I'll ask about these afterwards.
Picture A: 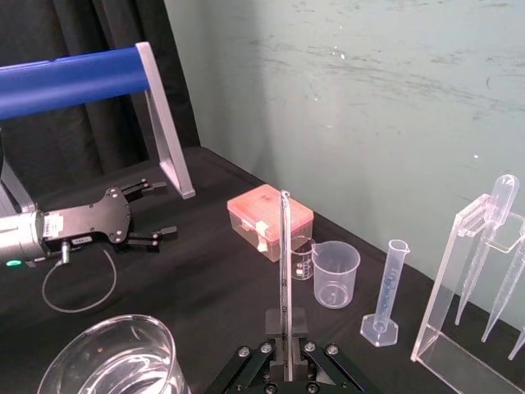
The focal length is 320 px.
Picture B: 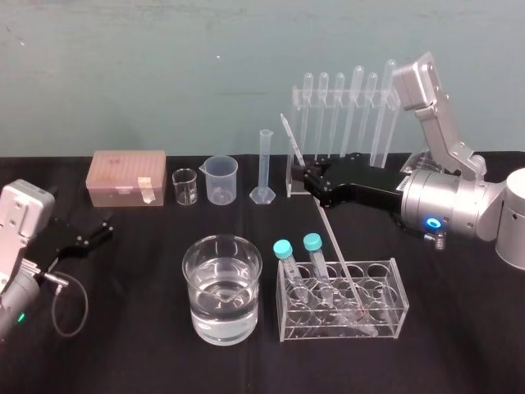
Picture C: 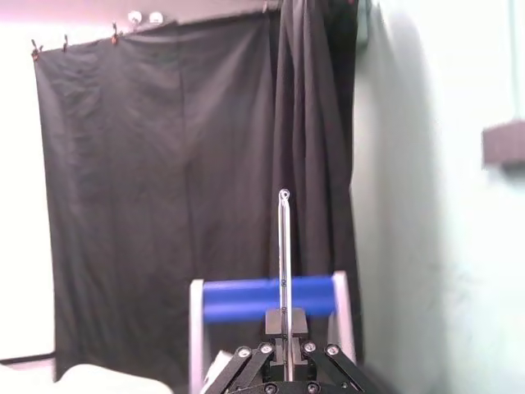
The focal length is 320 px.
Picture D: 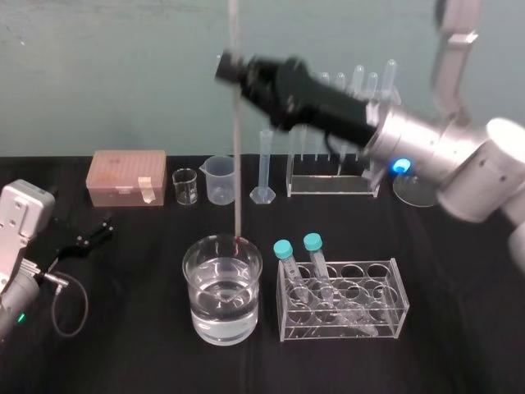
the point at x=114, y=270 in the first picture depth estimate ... 49 cm
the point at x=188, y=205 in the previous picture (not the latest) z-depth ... 134 cm
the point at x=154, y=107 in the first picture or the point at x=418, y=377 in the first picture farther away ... the point at x=154, y=107 in the first picture
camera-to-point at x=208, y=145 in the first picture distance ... 150 cm
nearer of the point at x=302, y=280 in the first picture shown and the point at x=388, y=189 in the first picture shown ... the point at x=302, y=280 in the first picture shown
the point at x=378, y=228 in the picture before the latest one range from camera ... 127 cm
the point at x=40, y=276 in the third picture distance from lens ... 139 cm
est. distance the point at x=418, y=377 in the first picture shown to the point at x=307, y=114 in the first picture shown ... 70 cm
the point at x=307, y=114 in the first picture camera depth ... 88 cm
